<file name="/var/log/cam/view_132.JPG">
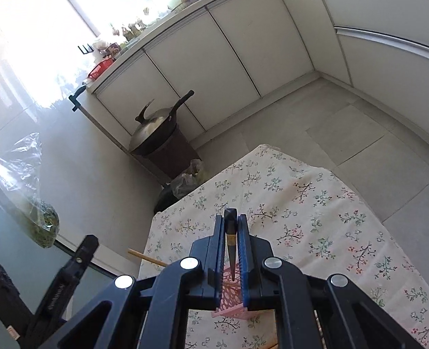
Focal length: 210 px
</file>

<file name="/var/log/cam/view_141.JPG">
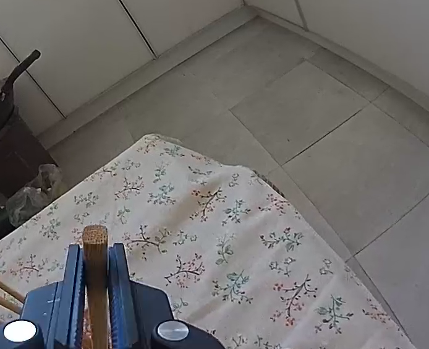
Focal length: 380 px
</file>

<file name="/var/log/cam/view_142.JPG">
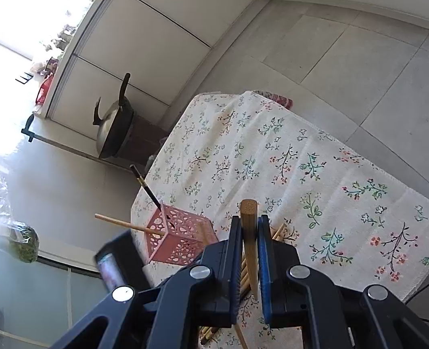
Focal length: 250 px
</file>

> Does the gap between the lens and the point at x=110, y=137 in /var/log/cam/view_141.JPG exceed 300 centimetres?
Nope
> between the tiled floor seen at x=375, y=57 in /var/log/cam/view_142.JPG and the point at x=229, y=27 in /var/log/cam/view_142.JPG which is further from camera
Farther: the point at x=229, y=27 in /var/log/cam/view_142.JPG
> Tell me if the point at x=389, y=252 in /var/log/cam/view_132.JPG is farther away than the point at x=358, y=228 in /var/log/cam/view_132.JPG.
Nope
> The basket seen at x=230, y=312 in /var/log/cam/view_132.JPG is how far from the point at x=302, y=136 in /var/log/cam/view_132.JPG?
Just about 85.5 centimetres.
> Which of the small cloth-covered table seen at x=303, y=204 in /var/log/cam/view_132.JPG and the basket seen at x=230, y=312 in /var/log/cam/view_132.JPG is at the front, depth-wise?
The basket.
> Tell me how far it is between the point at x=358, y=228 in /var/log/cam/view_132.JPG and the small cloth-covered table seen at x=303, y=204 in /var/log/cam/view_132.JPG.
About 13.4 centimetres, straight-line.
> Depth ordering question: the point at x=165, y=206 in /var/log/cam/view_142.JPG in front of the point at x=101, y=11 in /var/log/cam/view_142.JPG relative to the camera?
Yep
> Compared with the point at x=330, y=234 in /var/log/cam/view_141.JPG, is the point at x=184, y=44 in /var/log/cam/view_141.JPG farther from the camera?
Yep
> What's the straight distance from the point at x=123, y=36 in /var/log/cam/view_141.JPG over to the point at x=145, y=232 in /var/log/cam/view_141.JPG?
Close to 91.3 centimetres.
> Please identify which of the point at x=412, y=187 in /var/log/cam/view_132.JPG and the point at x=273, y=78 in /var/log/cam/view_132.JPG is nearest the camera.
Should be the point at x=412, y=187 in /var/log/cam/view_132.JPG.
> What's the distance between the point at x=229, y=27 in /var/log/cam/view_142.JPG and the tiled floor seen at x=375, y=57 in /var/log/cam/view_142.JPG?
Roughly 88.7 centimetres.
